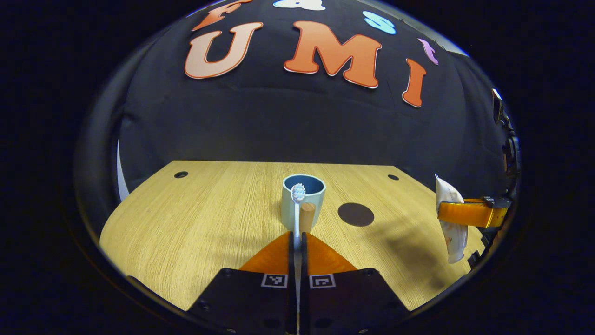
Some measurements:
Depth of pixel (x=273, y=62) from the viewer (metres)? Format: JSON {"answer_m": 0.387}
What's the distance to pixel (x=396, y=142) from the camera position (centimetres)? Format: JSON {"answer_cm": 54.7}
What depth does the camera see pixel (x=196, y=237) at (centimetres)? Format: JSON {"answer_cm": 20.5}
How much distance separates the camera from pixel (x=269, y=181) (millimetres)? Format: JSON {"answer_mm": 453}
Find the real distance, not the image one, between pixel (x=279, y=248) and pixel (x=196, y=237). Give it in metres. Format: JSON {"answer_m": 0.209}
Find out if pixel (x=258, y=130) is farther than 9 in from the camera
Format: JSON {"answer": true}
